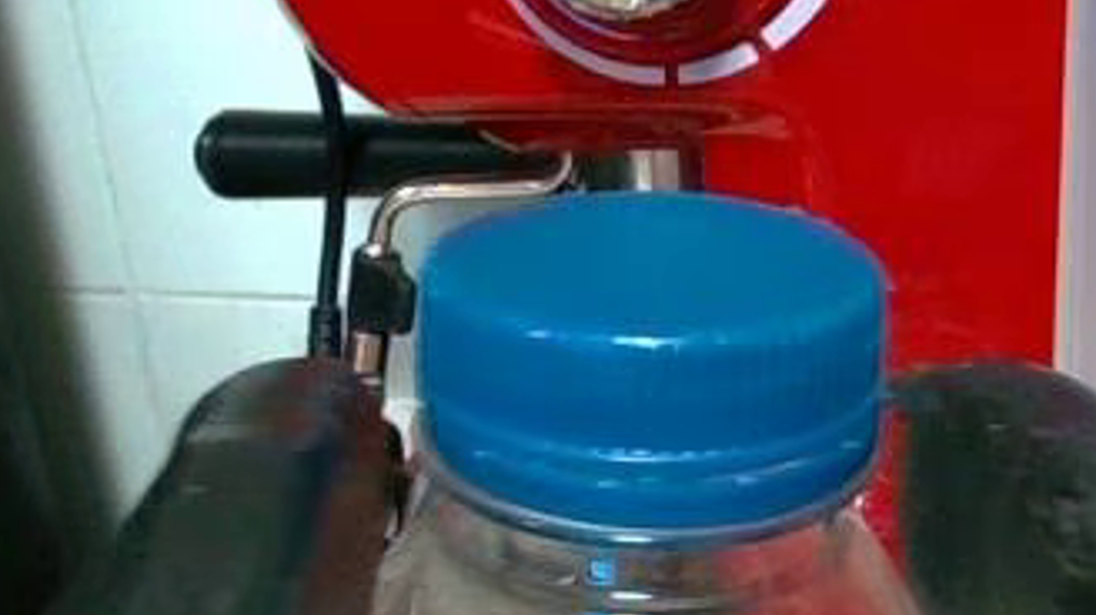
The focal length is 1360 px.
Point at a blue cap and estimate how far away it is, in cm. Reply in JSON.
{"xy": [646, 365], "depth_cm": 7.8}
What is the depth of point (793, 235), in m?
0.098
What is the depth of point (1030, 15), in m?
0.211
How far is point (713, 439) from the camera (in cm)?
8.0
